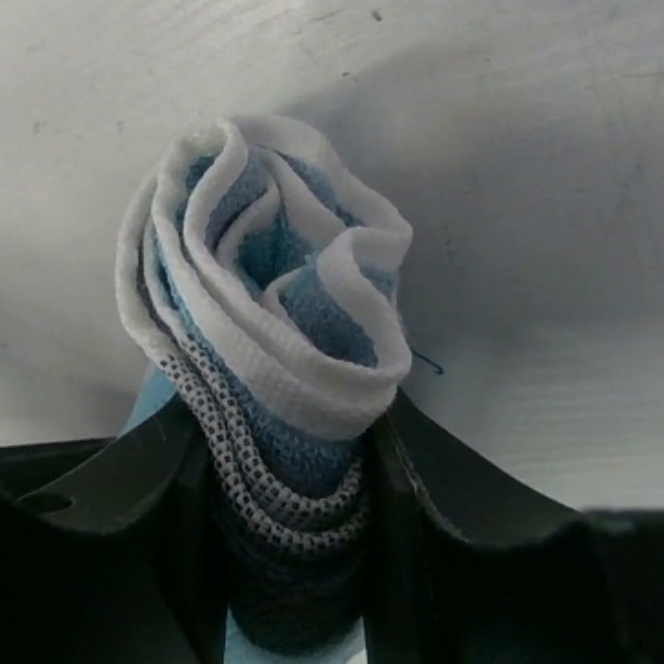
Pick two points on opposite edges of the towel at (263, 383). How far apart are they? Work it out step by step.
True size ≈ 9.6 cm
Edges: (263, 117), (263, 650)
Apparent size = 650 - 117 = 533 px
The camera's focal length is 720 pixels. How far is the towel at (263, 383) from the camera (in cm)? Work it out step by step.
Distance = focal length × true size / apparent size = 720 × 9.6 / 533 = 13.0 cm
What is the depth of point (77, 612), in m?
0.051
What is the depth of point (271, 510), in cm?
10.2
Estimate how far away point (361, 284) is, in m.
0.113
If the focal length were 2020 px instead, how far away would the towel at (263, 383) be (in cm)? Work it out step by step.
Distance = focal length × true size / apparent size = 2020 × 9.6 / 533 = 36.4 cm
